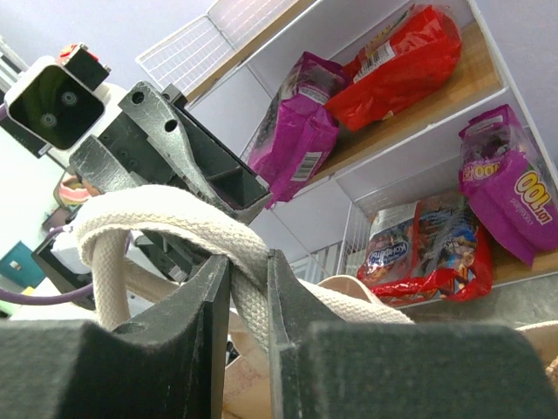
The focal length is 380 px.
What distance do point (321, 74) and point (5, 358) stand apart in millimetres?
458

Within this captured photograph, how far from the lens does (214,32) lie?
1.849ft

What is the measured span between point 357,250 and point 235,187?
21.48 inches

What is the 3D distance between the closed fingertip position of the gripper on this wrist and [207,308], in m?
0.065

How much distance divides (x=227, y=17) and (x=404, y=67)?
12.06 inches

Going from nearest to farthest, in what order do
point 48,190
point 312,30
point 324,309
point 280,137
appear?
point 324,309 < point 280,137 < point 312,30 < point 48,190

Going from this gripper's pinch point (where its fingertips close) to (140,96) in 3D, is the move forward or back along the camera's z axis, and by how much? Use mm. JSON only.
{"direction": "forward", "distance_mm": 67}

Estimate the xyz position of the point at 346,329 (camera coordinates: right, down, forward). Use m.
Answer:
(0.006, 0.010, 0.033)

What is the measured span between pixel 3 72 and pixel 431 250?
0.768 m

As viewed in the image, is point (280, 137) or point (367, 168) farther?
point (367, 168)

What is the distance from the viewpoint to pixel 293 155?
1.373 feet

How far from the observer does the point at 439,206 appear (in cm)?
56.2

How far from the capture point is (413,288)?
0.472 meters

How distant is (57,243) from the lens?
0.453 m

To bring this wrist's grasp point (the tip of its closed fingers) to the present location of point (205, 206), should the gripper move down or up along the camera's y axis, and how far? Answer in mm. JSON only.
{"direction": "up", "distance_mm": 19}

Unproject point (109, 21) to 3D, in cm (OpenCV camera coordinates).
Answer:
(-27.4, -30.3, 59.4)

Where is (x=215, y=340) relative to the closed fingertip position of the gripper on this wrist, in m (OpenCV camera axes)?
(-0.003, 0.012, -0.063)

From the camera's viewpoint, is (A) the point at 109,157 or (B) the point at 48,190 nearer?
(A) the point at 109,157

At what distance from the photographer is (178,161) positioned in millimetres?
187

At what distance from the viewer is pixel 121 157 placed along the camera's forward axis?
0.211 meters

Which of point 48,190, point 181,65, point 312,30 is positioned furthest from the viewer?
point 48,190

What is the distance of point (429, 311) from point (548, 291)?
0.464 ft

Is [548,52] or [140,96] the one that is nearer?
[140,96]

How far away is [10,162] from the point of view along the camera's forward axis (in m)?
2.675

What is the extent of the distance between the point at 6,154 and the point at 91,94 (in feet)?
10.152

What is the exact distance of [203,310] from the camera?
0.084 meters

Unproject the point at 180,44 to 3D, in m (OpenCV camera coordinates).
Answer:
(-0.130, -0.218, 0.495)
